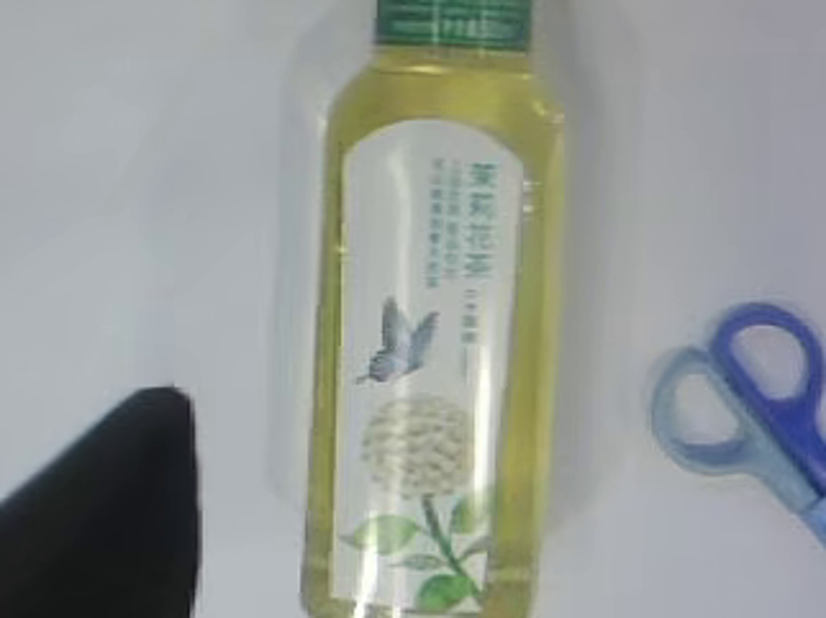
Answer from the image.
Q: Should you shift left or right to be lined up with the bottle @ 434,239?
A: left
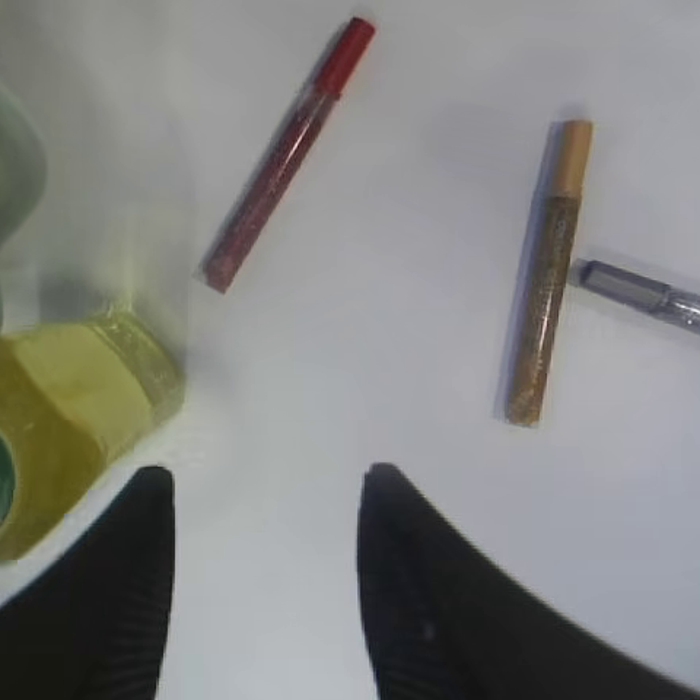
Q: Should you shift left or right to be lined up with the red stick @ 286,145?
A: right
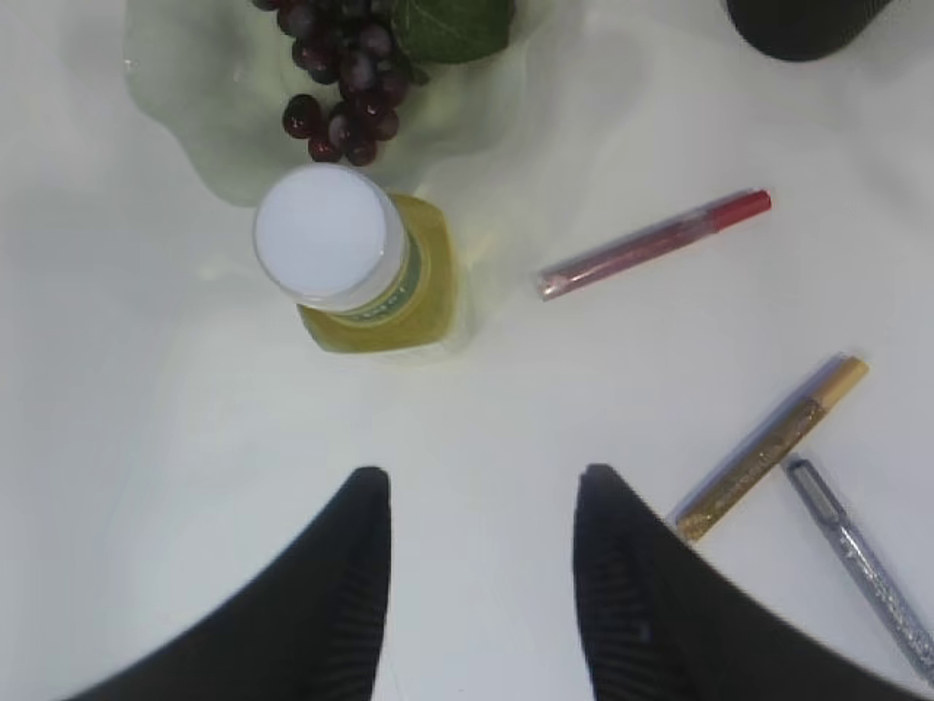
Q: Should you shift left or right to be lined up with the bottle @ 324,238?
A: left
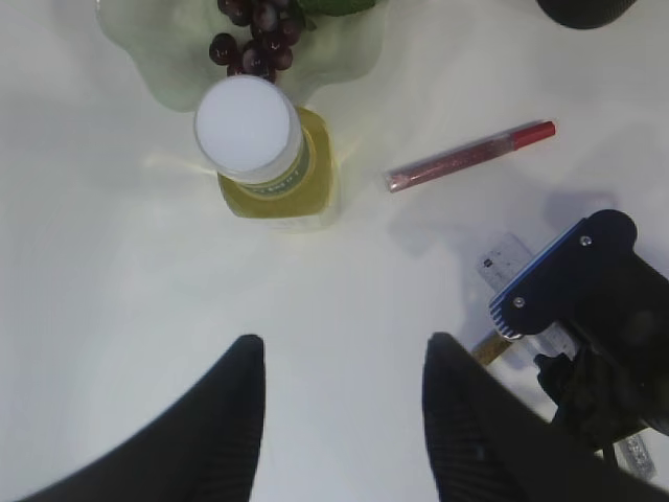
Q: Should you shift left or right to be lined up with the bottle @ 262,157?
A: left
